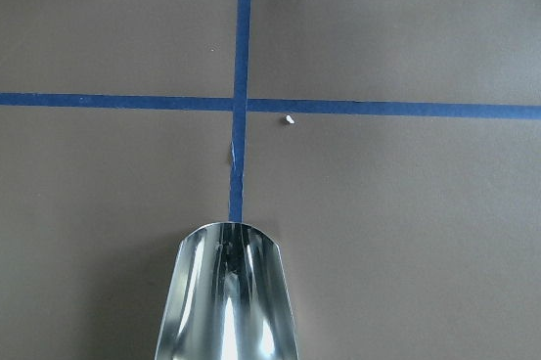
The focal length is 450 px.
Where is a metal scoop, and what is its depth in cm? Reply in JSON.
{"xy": [199, 353], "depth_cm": 31.1}
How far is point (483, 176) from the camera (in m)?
0.334
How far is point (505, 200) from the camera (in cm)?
33.3
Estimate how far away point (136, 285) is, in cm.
34.5
